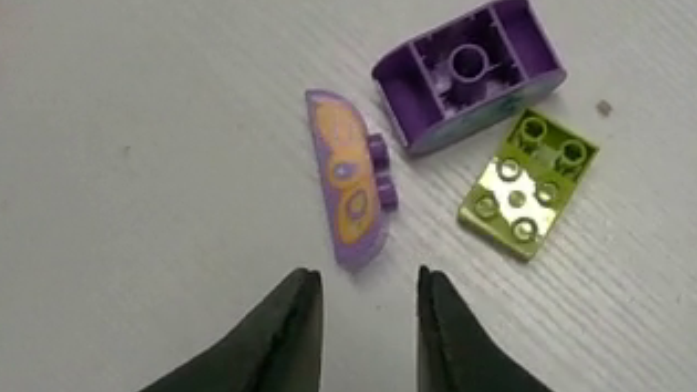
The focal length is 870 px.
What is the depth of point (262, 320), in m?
0.121
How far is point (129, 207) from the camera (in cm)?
34.1
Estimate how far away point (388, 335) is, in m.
0.327
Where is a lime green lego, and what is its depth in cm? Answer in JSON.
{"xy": [525, 187], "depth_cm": 31.2}
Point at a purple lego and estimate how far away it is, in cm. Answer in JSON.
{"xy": [485, 65], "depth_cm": 29.6}
